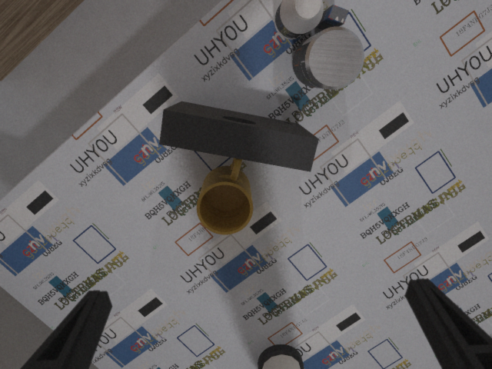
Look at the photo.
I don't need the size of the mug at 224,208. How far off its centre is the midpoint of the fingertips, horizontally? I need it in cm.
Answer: 12.0
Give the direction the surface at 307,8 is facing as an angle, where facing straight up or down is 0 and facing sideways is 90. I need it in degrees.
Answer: 0
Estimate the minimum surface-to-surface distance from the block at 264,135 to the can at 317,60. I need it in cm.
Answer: 5.9
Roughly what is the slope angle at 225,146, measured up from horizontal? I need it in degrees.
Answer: 0
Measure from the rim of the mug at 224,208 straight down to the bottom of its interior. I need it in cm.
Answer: 8.6
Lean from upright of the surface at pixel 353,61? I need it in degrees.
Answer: 90
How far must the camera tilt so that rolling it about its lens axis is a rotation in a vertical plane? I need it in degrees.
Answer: 73
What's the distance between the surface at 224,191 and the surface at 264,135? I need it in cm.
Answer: 18.9
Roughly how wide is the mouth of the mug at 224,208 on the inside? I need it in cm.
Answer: 7.2
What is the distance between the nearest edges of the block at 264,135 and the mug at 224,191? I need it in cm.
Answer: 0.8
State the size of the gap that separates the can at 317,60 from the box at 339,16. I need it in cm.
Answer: 0.8
